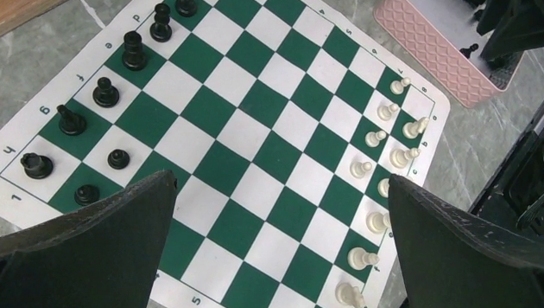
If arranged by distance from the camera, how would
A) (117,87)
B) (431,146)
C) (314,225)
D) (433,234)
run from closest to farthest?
1. (433,234)
2. (117,87)
3. (314,225)
4. (431,146)

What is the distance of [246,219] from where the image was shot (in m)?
0.32

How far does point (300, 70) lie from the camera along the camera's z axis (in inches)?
14.71

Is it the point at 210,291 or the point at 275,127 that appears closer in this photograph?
the point at 210,291

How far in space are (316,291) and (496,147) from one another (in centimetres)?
29.1

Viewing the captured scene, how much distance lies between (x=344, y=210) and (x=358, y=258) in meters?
0.04

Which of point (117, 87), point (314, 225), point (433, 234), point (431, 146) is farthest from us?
point (431, 146)

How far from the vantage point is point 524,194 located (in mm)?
421

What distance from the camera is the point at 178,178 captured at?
313mm

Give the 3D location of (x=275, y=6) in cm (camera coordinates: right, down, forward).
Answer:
(0.3, -15.4, 38.4)

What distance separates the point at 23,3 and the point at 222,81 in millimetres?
163

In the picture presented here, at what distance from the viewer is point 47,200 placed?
280mm

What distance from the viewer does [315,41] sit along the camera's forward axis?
38.8cm

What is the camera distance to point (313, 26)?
39.2 centimetres

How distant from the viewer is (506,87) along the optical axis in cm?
40.1

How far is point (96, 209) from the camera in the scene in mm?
104

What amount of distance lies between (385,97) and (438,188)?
114 mm

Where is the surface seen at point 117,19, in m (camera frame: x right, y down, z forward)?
(-0.134, -0.117, 0.328)

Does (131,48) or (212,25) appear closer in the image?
(131,48)

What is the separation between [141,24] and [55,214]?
172 millimetres

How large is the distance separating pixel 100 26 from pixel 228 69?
0.11m

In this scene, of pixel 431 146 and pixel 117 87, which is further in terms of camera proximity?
pixel 431 146

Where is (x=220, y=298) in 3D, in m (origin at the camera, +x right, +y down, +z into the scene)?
(-0.040, 0.113, 0.301)
